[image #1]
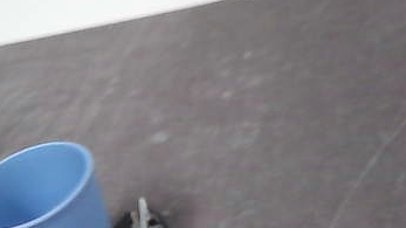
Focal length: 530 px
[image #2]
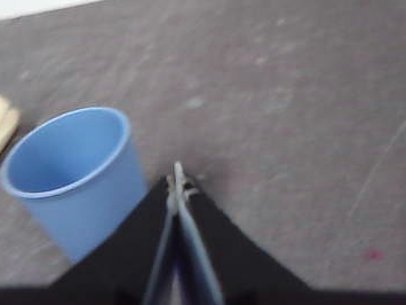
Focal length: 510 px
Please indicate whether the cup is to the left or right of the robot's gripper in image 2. left
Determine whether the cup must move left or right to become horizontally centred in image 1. right
